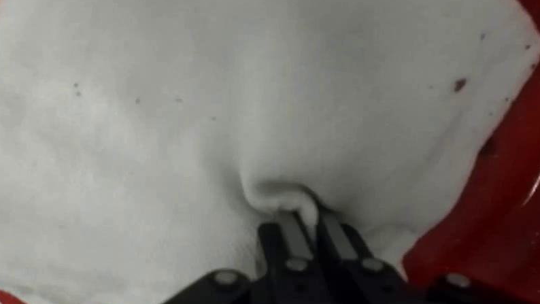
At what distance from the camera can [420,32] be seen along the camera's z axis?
17.1 centimetres

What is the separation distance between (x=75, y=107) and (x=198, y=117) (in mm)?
42

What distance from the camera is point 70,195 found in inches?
6.72

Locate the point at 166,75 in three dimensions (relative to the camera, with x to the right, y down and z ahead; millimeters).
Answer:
(-35, -26, 168)

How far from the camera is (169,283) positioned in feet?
0.56

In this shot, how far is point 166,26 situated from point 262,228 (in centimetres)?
7.3

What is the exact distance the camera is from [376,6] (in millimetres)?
168

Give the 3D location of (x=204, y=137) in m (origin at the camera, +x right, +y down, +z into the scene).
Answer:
(-0.023, -0.005, 0.171)

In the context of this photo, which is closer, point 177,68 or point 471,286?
point 471,286

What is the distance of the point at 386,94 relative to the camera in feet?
0.56

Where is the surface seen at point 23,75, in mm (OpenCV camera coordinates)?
(-84, -26, 163)

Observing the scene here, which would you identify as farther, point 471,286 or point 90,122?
point 90,122

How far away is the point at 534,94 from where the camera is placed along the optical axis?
0.612 feet

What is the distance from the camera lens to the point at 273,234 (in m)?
0.15

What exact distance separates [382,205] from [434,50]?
0.177 ft

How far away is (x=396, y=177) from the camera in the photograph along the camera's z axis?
0.585 feet

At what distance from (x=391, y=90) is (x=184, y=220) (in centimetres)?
8.2

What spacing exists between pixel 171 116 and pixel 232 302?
0.08 metres

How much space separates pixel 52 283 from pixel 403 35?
151 mm

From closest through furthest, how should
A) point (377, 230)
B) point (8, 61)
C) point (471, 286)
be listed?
point (471, 286), point (8, 61), point (377, 230)

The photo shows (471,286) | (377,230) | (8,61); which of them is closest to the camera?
(471,286)

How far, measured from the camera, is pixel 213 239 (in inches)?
6.72
